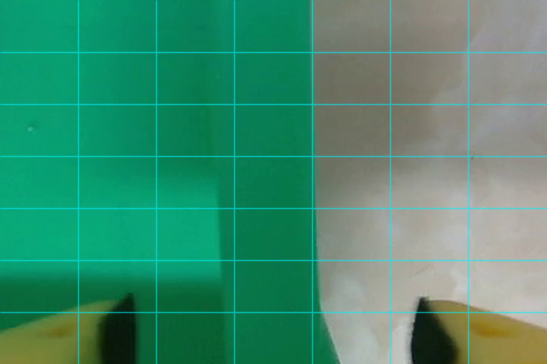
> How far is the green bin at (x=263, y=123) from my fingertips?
0.050 m
